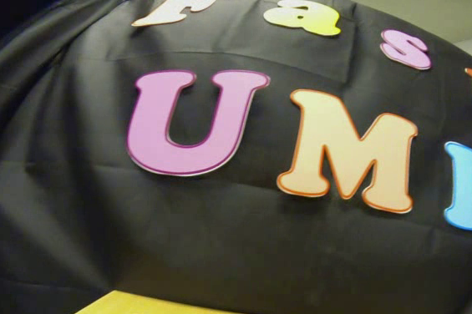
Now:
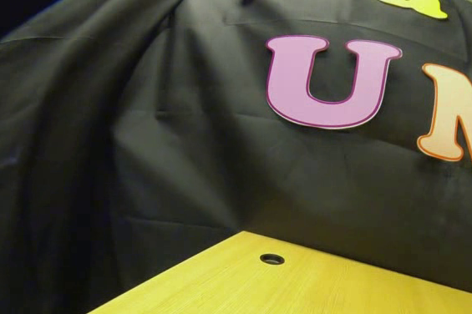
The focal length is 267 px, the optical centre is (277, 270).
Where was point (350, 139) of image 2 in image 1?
[208, 184]
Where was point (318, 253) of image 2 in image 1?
[187, 308]
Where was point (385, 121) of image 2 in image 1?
[245, 161]
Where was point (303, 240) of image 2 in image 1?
[173, 295]
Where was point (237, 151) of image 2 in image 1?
[97, 205]
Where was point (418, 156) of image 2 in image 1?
[280, 195]
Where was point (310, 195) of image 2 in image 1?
[170, 248]
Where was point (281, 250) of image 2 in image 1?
[148, 309]
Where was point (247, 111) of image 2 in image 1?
[107, 161]
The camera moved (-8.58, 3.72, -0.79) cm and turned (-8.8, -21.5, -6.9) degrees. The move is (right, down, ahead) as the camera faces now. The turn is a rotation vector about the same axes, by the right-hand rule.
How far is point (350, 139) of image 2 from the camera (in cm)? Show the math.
Same point in image 1: (208, 184)
Lens distortion: too large to triangulate
Depth: about 52.5 cm
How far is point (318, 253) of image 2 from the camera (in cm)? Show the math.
Same point in image 1: (187, 308)
Lens distortion: too large to triangulate
Depth: about 67.7 cm
